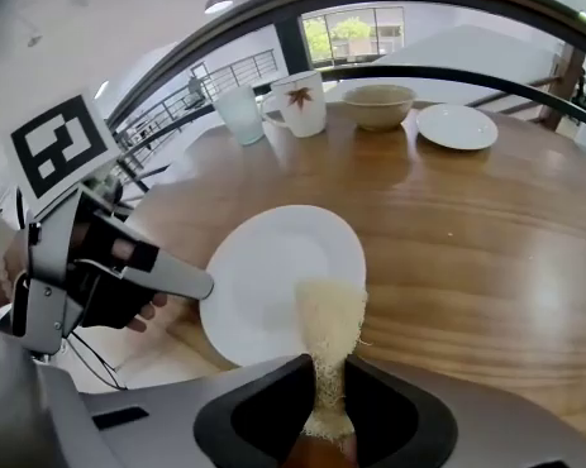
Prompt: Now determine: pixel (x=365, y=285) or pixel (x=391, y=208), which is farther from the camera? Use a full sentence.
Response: Between pixel (x=365, y=285) and pixel (x=391, y=208), the greater distance from the camera belongs to pixel (x=391, y=208).

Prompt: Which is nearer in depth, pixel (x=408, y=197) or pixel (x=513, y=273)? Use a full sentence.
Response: In the depth comparison of pixel (x=408, y=197) and pixel (x=513, y=273), the closer one is pixel (x=513, y=273).

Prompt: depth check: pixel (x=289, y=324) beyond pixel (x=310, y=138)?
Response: no

